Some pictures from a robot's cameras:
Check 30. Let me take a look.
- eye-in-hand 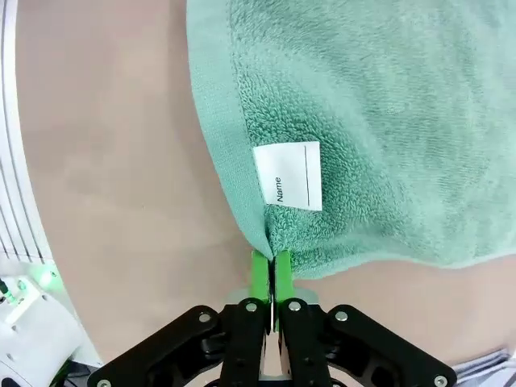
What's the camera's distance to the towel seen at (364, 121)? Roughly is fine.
14 centimeters
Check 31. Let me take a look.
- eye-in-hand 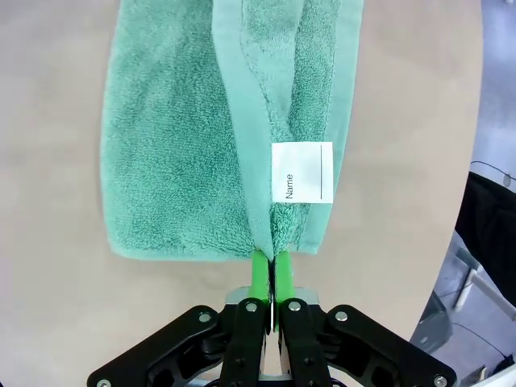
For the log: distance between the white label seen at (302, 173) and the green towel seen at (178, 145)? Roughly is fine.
8 centimeters
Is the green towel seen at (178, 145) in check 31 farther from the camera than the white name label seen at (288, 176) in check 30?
yep
